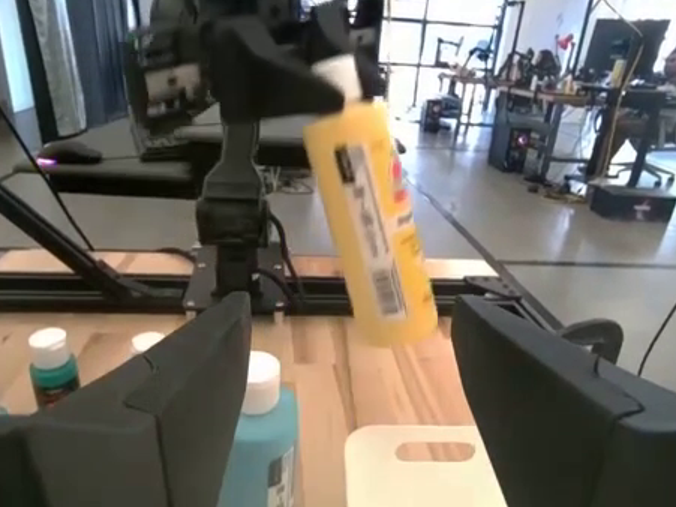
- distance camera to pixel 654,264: 316.9 cm
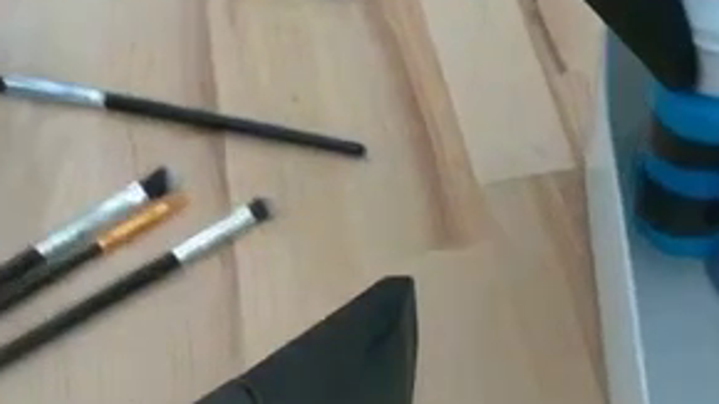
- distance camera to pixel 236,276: 29.8 cm
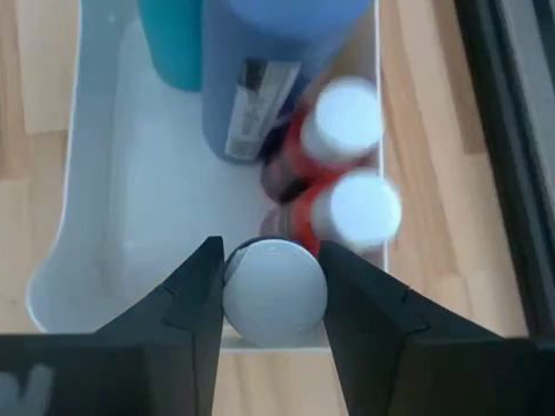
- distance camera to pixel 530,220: 24.8 cm
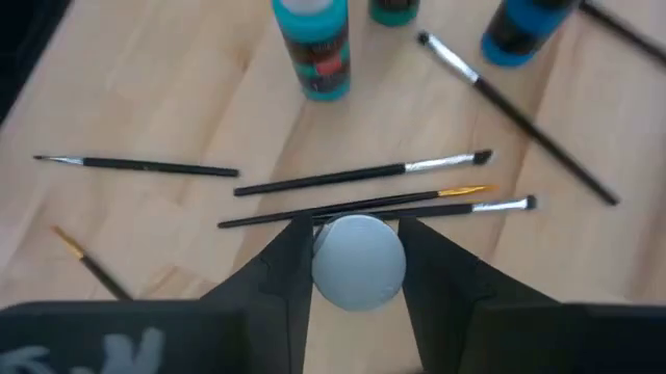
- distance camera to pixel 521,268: 18.8 cm
